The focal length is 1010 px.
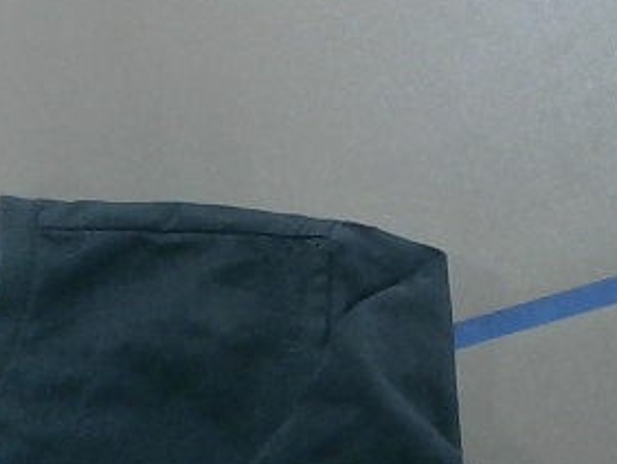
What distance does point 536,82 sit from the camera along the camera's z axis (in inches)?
15.82

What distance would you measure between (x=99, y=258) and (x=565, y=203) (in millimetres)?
182

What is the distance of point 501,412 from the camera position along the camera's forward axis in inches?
14.11

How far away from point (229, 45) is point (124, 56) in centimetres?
4.7

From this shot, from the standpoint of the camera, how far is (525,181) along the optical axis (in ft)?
1.271

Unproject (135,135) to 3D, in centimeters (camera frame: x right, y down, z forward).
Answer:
(-7.2, -4.1, 43.1)

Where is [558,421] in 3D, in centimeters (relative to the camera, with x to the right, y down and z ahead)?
(8.6, 6.5, 35.3)

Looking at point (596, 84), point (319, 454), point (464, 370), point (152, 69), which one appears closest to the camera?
point (319, 454)

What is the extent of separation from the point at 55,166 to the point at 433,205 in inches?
6.28

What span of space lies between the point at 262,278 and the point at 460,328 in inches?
2.99

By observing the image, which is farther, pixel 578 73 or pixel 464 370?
pixel 578 73

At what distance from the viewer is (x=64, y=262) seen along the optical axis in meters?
0.411

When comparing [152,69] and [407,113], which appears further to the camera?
[152,69]

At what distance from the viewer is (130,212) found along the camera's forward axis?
410mm

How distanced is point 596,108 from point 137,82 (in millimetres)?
194

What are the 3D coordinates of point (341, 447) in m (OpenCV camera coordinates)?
(0.011, 0.069, 0.338)

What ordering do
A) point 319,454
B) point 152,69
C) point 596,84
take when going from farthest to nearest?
1. point 152,69
2. point 596,84
3. point 319,454

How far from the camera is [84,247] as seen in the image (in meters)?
0.411

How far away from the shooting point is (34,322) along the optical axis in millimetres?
404

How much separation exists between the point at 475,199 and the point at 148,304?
13.0 cm

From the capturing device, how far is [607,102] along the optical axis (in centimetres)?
39.2

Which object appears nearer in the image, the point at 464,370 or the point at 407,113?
the point at 464,370

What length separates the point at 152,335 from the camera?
389 millimetres
